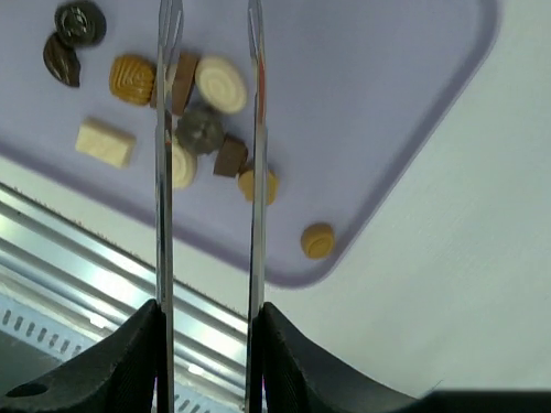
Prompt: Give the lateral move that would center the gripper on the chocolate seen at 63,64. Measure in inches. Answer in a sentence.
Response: With respect to the gripper tips, the lateral displacement of the chocolate seen at 63,64 is 3.6 inches left.

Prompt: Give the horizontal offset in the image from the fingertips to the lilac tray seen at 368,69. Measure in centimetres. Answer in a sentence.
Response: The lateral offset of the lilac tray seen at 368,69 from the gripper fingertips is 9.3 centimetres right.

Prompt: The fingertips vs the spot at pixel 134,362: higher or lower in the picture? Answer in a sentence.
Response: The fingertips are higher in the picture.

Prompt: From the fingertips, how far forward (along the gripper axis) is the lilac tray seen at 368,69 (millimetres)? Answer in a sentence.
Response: Counting only the direction the gripper points, the lilac tray seen at 368,69 is ahead of the jaw tips by 170 millimetres.

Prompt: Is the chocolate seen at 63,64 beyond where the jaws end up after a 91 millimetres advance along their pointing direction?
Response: yes

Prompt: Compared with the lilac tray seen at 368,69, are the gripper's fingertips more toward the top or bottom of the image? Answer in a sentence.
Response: The gripper's fingertips are nearer the bottom of the image than the lilac tray seen at 368,69.

